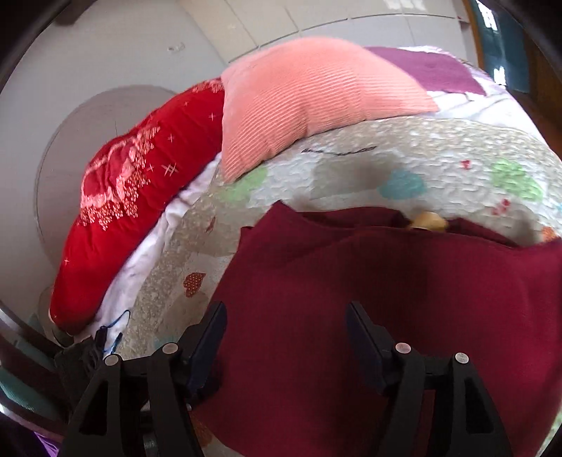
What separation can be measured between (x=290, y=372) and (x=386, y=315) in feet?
0.270

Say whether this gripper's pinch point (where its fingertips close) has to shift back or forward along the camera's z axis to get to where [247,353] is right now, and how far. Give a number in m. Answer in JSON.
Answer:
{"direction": "forward", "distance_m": 0.035}

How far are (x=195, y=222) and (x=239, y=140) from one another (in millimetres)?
169

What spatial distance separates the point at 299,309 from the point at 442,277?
11.7cm

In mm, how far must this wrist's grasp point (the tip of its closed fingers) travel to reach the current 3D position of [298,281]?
54

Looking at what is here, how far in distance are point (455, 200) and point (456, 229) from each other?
0.048 meters

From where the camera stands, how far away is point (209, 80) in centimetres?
50.8

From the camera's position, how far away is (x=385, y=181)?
0.767ft

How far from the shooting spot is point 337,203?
0.250m

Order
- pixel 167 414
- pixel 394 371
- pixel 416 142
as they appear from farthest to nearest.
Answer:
pixel 416 142
pixel 394 371
pixel 167 414

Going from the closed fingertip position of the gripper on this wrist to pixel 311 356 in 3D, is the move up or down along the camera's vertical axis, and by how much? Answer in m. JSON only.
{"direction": "down", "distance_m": 0.042}

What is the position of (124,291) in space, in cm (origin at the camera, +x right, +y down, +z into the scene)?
(-36.1, 9.6, 39.5)

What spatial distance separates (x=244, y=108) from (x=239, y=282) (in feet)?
0.926

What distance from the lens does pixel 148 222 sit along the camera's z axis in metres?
0.444

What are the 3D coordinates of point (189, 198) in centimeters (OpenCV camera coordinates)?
(-21.7, -12.2, 46.8)

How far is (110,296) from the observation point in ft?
1.371

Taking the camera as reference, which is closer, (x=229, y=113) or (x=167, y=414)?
(x=167, y=414)

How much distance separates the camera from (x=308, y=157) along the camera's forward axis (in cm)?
31.5

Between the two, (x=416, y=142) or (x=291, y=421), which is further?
(x=416, y=142)

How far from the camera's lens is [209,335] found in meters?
0.087

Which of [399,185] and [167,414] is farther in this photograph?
[399,185]

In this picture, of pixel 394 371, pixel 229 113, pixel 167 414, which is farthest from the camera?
pixel 229 113

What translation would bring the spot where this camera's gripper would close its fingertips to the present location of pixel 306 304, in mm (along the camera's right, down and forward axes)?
(18, 7, 38)

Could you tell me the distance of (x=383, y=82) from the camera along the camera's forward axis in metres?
0.235

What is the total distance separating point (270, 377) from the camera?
147 mm

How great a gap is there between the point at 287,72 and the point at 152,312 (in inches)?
17.75

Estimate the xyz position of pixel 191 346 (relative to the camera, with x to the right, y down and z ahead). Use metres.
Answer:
(-0.036, 0.038, 0.075)
